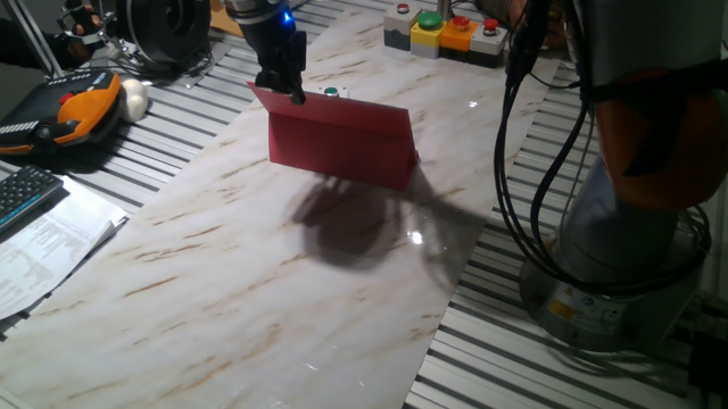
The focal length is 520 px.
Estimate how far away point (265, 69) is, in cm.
75.0
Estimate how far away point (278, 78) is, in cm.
80.1
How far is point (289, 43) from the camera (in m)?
0.771
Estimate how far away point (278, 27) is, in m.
0.711
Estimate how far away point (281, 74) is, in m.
0.791
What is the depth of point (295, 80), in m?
0.824
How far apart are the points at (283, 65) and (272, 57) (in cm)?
2.7
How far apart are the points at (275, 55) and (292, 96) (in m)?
0.084
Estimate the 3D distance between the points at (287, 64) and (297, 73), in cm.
4.0
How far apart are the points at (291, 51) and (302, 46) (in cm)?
3.8
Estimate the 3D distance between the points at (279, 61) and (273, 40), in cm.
4.5
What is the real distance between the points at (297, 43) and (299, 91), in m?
0.074
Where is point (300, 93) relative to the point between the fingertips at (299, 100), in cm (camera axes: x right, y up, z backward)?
0.3, 0.9, 0.9
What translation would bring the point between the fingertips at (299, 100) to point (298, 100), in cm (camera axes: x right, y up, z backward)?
0.0, -0.3, 1.6
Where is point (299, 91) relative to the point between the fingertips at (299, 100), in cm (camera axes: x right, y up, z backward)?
0.2, 1.2, 1.2
